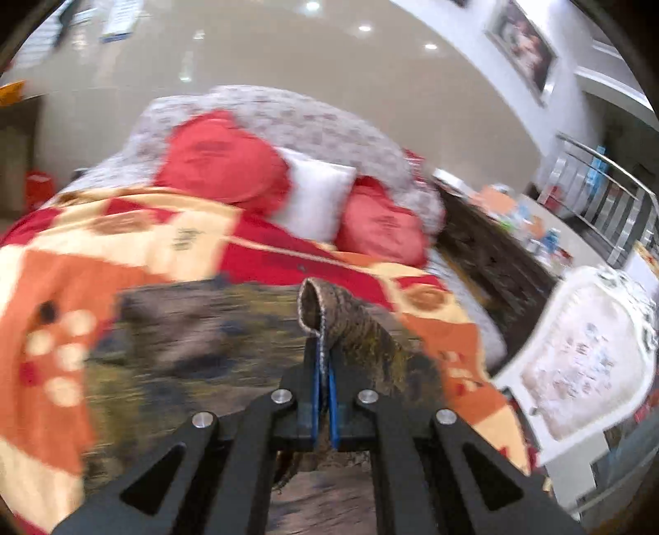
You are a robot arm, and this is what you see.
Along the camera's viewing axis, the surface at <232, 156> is 59.2 centimeters out.
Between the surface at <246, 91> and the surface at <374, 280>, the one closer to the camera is the surface at <374, 280>.
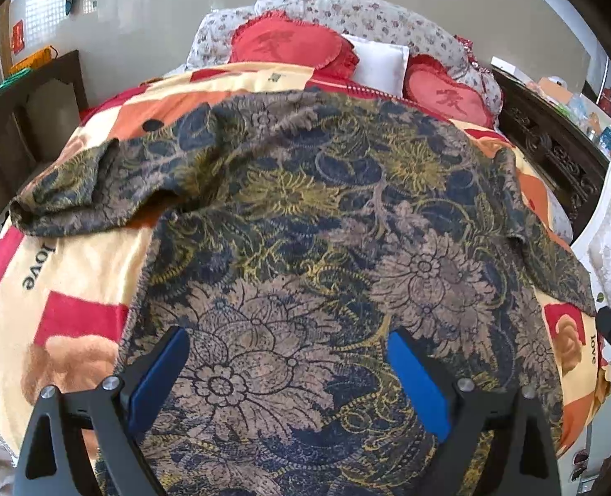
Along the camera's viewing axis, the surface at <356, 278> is 20.3 centimeters out.
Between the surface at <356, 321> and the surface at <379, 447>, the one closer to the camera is the surface at <379, 447>.
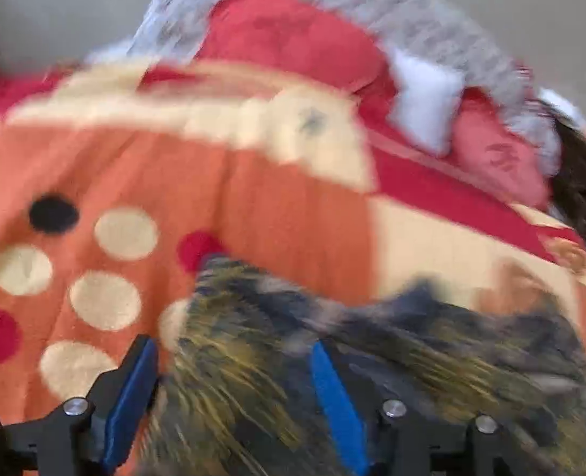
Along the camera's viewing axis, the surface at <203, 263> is 17.1 centimeters out.
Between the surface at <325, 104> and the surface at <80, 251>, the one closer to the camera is the surface at <80, 251>.
